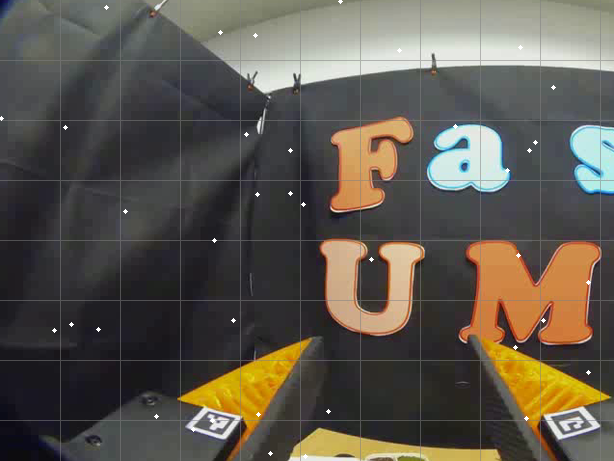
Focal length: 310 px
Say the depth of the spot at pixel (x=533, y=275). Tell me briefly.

The camera is 0.583m from the spot at pixel (x=533, y=275).

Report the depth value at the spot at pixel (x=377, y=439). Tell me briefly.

Its depth is about 0.747m.

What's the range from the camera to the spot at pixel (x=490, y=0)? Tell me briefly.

Somewhere near 1.274m.

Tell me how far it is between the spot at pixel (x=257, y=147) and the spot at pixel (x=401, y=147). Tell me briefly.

Estimated: 0.614m.

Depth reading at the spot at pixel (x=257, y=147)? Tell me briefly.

1.215m.

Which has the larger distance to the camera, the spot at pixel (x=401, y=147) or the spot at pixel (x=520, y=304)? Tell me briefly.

My answer is the spot at pixel (x=401, y=147).

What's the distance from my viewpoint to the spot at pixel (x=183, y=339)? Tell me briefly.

Somewhere near 0.809m.

